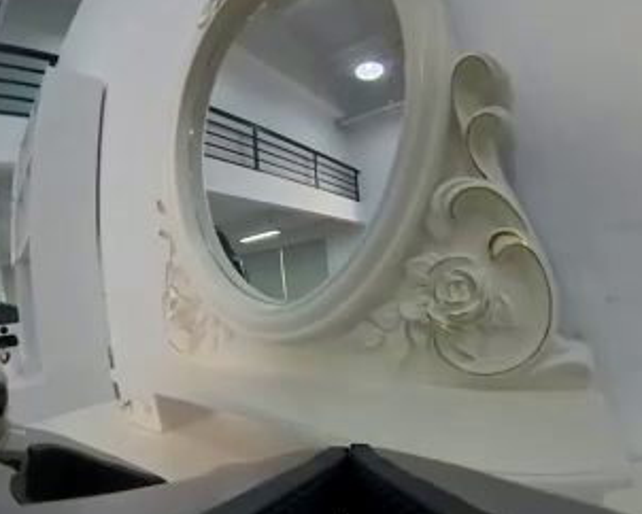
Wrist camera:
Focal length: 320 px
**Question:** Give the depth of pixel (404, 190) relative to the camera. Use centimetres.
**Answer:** 30.1

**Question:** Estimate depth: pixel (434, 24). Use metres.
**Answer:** 0.286

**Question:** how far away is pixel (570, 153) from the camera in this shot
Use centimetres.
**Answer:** 24.9

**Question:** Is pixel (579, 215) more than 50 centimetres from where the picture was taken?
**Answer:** nope

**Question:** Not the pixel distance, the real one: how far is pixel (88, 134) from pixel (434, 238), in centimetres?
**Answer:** 132.6

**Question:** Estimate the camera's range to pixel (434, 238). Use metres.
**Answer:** 0.296

